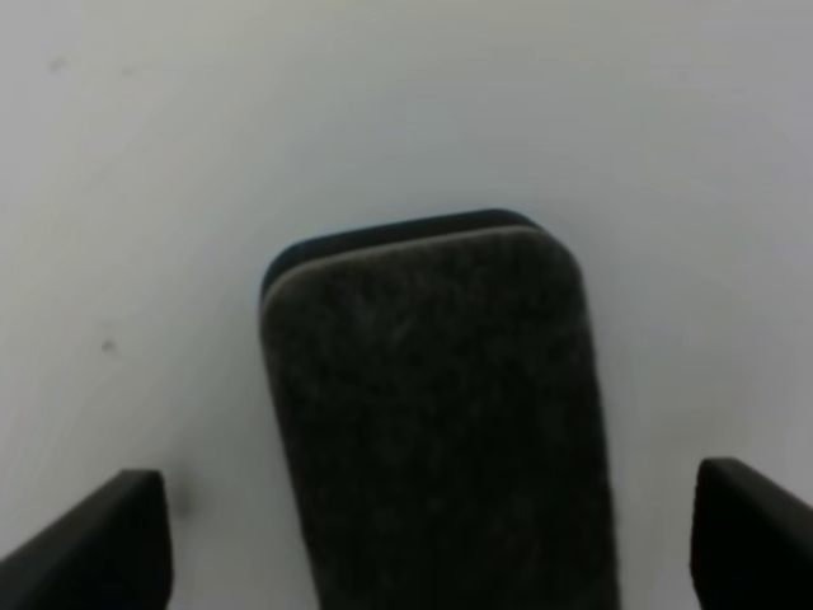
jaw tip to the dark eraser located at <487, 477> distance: 1 centimeter.
